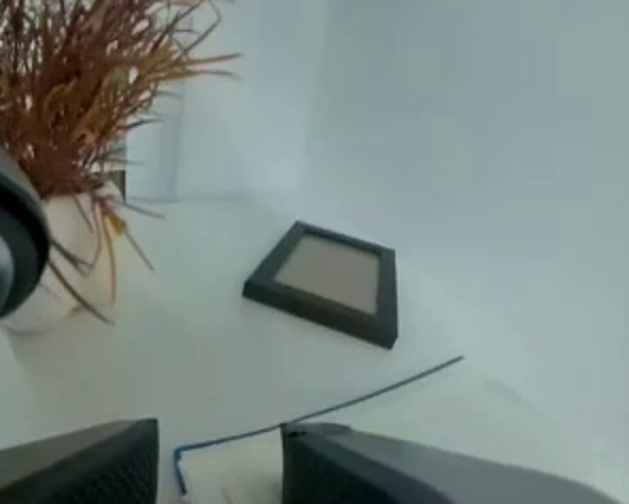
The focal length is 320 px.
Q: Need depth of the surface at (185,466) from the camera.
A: around 115 mm
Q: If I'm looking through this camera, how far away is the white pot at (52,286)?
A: around 140 mm
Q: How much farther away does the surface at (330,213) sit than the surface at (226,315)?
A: around 217 mm
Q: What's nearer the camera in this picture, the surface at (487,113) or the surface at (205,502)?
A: the surface at (205,502)
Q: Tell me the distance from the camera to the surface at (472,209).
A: around 309 mm
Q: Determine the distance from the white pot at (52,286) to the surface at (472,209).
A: around 347 mm
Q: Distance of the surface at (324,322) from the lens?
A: around 224 mm
